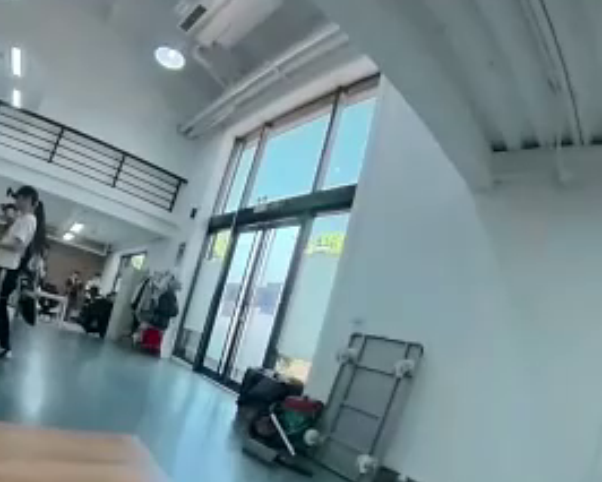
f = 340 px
How far does the camera sit from the spot at pixel (286, 308) (feet)? Tell me briefly. -> The camera is separated from the spot at pixel (286, 308) by 14 feet.
How far does the camera sit from the spot at pixel (544, 306) (feet)? Tell me briefly. -> The camera is separated from the spot at pixel (544, 306) by 7 feet.
How far does the camera sit from the spot at pixel (379, 381) (feet)? Tell me briefly. -> The camera is separated from the spot at pixel (379, 381) by 8 feet.
How far does the camera sit from the spot at pixel (433, 340) (feet)? Tell me briefly. -> The camera is separated from the spot at pixel (433, 340) by 8 feet.
How far does the camera sit from the spot at pixel (338, 410) (feet)? Tell me briefly. -> The camera is separated from the spot at pixel (338, 410) by 8 feet.
How far does the camera sit from the spot at pixel (349, 455) (feet)? Tell me briefly. -> The camera is separated from the spot at pixel (349, 455) by 7 feet.
